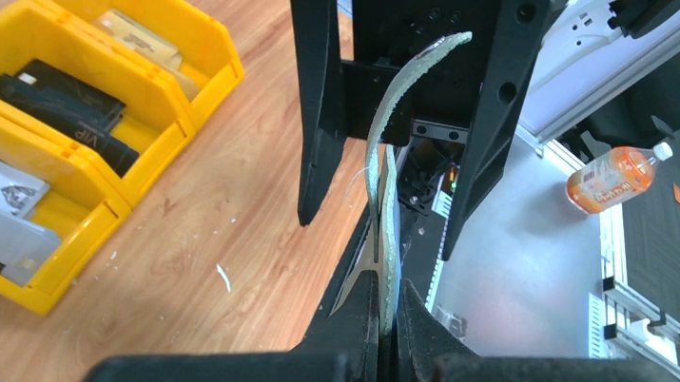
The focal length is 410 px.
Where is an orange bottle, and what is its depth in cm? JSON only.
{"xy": [615, 178], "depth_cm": 82.4}
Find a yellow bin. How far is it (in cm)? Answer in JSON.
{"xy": [81, 209], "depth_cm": 40.1}
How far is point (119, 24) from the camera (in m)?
0.49
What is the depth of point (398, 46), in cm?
21.4
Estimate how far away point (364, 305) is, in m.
0.11
